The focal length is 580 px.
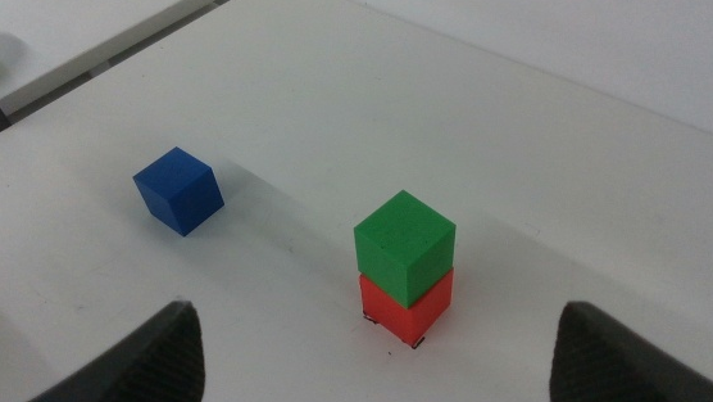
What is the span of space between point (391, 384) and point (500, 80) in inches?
14.68

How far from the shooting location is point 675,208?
522 mm

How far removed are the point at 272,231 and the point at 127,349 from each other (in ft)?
1.448

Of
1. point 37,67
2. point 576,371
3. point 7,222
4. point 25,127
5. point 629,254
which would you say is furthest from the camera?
point 37,67

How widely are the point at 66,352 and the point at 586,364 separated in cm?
46.6

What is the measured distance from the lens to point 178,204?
0.514 m

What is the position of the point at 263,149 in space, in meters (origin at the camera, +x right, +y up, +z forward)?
(-0.097, 0.053, 0.602)

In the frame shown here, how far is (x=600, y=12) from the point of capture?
0.567 m

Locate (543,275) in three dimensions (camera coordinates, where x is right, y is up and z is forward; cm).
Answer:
(15.4, -6.1, 48.5)

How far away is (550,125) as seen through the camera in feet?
1.969

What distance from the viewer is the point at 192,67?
70.4 cm

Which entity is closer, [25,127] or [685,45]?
[685,45]

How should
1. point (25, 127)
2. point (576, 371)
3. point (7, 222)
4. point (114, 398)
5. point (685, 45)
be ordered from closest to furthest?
1. point (114, 398)
2. point (576, 371)
3. point (685, 45)
4. point (7, 222)
5. point (25, 127)

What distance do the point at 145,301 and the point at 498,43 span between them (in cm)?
46.8

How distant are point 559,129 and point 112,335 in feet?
1.515

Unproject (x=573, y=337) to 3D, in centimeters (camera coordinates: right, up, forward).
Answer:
(4.0, -2.5, 11.0)

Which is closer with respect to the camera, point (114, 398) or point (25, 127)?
point (114, 398)

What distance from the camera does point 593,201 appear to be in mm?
533

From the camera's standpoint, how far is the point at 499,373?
1.417 ft

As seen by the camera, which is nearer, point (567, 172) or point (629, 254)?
point (629, 254)

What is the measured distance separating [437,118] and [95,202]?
0.359 meters

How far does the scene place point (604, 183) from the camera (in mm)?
545

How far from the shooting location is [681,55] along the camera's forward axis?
539mm
